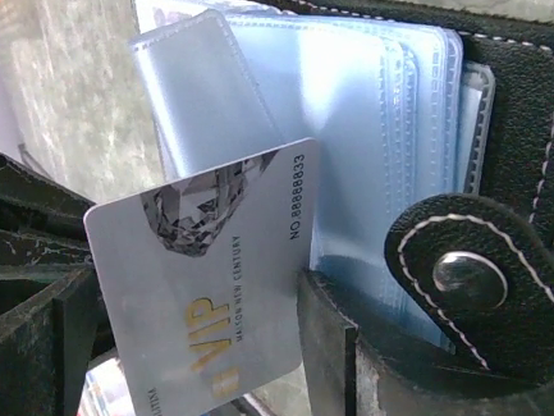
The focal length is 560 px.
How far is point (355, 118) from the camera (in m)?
0.108
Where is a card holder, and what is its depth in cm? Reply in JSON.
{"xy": [541, 56], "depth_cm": 7.8}
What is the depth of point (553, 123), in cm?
7.9
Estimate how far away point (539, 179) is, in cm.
8.4
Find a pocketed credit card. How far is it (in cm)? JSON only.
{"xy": [198, 242], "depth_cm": 12.1}
